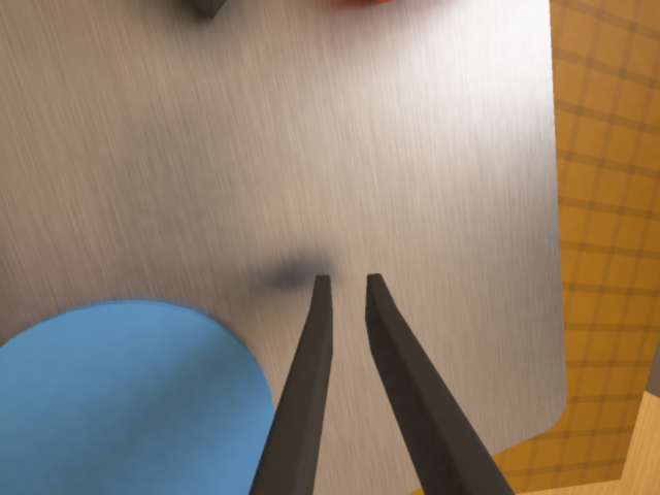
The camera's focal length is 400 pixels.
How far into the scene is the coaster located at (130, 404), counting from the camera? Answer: 0.13 m.
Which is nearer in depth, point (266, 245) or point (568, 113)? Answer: Closer: point (266, 245)
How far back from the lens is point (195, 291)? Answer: It's 0.14 m away.
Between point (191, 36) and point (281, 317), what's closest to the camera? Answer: Point (191, 36), by the look of it.
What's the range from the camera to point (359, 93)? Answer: Its depth is about 0.14 m.
